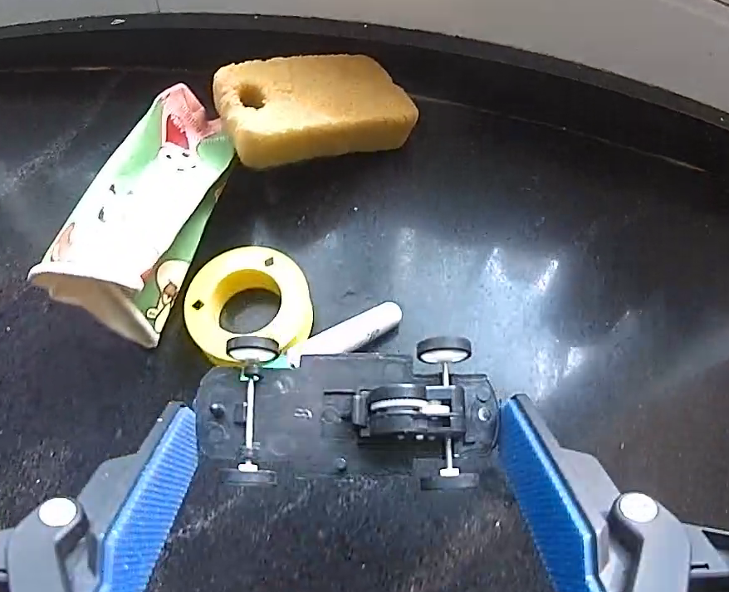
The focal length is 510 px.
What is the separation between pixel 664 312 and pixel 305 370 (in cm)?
20.8

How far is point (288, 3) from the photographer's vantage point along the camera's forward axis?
0.946 feet

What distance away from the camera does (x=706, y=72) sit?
24.1 cm

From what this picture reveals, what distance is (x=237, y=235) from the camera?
0.262 m

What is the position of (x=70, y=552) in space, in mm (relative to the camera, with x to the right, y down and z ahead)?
(-46, 41, 64)

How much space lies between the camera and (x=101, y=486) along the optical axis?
0.079 m

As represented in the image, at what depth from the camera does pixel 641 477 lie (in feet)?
0.653

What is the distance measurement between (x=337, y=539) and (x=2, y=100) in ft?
1.418

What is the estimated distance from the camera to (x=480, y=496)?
0.200 meters

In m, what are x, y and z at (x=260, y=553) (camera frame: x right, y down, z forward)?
(-0.042, 0.107, 0.188)

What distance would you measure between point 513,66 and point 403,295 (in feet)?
0.514

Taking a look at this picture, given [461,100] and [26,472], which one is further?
[461,100]

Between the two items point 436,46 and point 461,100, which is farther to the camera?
point 461,100

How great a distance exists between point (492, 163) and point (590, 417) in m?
0.154

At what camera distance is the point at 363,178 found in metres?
0.280

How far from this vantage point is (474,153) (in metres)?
0.289

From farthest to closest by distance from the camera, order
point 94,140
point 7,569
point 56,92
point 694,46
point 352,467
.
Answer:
point 56,92
point 94,140
point 694,46
point 352,467
point 7,569
